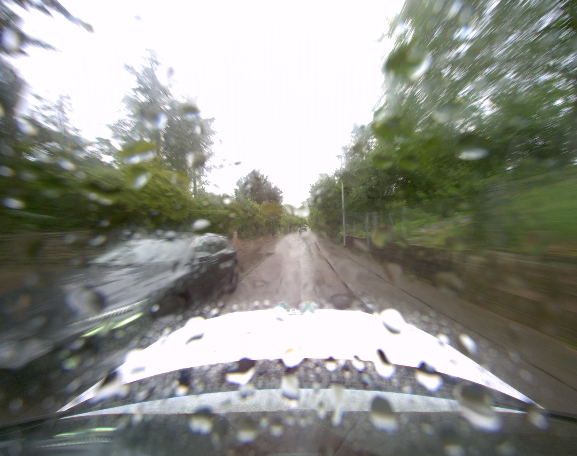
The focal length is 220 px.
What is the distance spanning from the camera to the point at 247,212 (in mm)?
15011

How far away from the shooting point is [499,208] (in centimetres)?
335

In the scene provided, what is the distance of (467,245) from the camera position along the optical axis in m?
4.10

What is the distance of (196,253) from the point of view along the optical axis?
3646mm

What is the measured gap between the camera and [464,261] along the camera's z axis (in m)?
3.89

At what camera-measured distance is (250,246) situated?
53.5 feet

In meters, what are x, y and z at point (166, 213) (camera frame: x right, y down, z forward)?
(-5.60, -0.59, 9.56)

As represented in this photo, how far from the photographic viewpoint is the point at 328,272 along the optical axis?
727cm

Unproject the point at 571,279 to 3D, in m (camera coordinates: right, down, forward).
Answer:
(3.07, 0.58, 2.38)

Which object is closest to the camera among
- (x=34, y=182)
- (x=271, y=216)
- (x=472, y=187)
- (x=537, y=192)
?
(x=537, y=192)

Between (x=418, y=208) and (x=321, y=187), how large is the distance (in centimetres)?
734

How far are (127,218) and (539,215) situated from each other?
1287cm

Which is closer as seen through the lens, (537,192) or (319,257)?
(537,192)

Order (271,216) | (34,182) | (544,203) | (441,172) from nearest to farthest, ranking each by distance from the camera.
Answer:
1. (544,203)
2. (34,182)
3. (441,172)
4. (271,216)

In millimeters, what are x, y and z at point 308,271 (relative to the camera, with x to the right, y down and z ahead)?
(572, 1543, 7621)

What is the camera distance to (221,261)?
451 centimetres

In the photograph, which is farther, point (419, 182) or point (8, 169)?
point (419, 182)

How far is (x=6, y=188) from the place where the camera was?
4.58m

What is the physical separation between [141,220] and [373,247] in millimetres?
10202

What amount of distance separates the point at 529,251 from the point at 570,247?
335 millimetres

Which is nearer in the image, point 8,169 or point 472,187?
point 8,169

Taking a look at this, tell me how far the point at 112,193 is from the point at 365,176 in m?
15.5

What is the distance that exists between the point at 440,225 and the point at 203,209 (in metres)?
12.6
